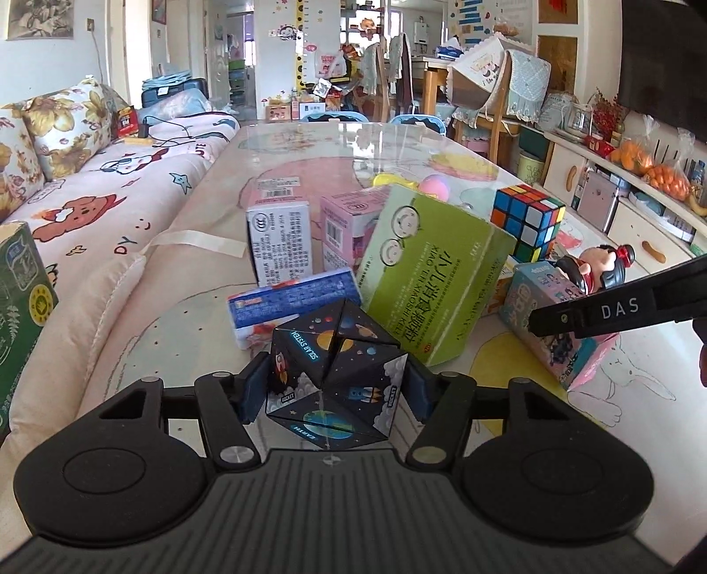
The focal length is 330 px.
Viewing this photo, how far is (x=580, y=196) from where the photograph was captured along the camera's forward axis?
121.0 centimetres

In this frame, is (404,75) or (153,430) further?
(404,75)

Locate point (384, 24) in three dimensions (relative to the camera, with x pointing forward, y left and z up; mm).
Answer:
(3236, -625, 3501)

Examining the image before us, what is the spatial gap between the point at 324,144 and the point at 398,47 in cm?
171.7

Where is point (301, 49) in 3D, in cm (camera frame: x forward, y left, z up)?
(300.8, 38.7, 277.0)

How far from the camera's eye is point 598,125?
112.2 centimetres

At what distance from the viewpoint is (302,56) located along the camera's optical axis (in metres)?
3.065

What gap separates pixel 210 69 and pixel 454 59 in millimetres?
2736

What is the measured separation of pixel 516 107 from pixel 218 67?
3.285 metres

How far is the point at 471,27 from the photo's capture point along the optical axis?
2055 mm

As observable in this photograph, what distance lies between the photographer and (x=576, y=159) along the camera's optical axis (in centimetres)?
119.5

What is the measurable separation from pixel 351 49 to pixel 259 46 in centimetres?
106.4

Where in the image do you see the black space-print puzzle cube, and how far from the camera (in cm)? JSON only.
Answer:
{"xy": [334, 375], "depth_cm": 12.1}

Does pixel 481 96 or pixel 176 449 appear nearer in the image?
pixel 176 449

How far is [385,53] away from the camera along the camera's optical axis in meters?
2.080

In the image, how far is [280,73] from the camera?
10.326 ft

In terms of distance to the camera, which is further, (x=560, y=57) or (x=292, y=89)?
(x=292, y=89)

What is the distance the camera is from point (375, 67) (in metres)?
2.233
